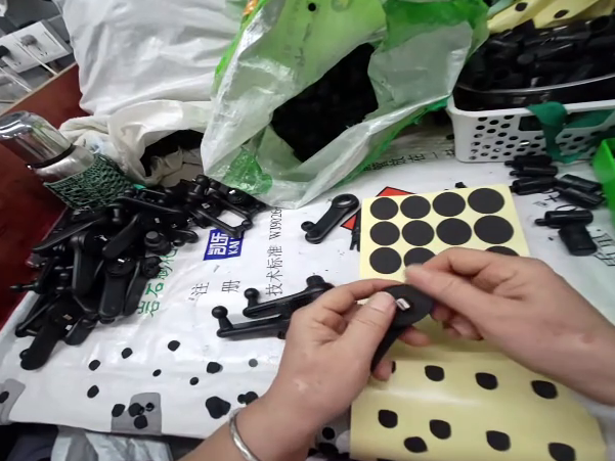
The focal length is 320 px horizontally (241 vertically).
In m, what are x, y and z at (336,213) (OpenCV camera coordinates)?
(0.033, -0.028, 0.394)

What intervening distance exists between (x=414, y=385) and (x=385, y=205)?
0.232m

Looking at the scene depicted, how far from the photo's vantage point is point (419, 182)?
412 mm

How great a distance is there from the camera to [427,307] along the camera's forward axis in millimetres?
211

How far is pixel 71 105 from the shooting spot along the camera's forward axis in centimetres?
51.1

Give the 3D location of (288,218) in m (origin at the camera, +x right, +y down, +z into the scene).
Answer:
(-0.026, -0.022, 0.416)

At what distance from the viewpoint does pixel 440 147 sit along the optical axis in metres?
0.453

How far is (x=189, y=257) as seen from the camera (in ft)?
1.339

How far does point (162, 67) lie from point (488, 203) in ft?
1.586

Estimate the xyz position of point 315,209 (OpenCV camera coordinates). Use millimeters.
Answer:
(8, -36, 417)

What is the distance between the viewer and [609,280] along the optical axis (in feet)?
0.953

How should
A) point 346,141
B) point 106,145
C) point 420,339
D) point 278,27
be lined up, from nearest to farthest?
point 420,339 < point 278,27 < point 346,141 < point 106,145

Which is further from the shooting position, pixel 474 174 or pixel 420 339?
pixel 474 174

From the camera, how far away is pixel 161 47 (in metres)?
0.414

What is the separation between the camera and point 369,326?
0.195 metres

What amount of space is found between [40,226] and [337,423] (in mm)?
500

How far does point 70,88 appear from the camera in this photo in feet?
1.678

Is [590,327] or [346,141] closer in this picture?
[590,327]

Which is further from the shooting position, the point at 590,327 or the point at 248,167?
the point at 248,167

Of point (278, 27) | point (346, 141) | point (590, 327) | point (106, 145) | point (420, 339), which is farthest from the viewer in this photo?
point (106, 145)

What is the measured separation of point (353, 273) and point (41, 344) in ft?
1.179

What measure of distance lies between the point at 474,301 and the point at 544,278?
3.7 cm

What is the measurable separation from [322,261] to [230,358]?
15.7cm
